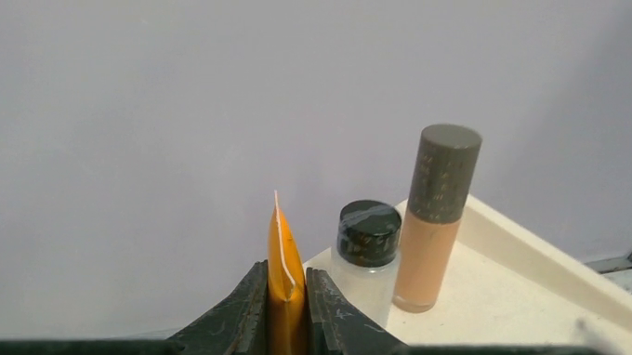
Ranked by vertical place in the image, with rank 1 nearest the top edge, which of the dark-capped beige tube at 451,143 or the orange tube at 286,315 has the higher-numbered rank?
the orange tube
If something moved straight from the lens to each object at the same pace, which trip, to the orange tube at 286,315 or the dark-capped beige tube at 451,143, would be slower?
the dark-capped beige tube
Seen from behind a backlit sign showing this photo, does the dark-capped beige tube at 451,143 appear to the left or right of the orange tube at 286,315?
left
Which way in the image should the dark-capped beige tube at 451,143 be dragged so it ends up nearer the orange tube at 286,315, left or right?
left
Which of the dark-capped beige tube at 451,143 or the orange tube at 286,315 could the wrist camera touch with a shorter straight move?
the orange tube
